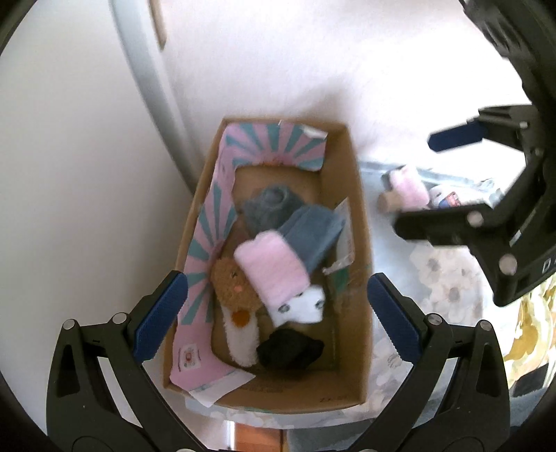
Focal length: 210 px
Question: Seen from the camera, which is farther off, the spot at <206, 186> or the spot at <264, 360>?
Answer: the spot at <206, 186>

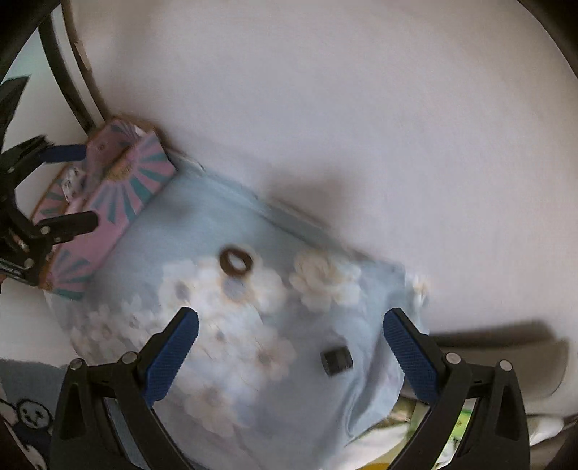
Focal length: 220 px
Question: Seen from the camera, which is farther off, the spot at <253, 304> or the spot at <127, 401>?
Answer: the spot at <253, 304>

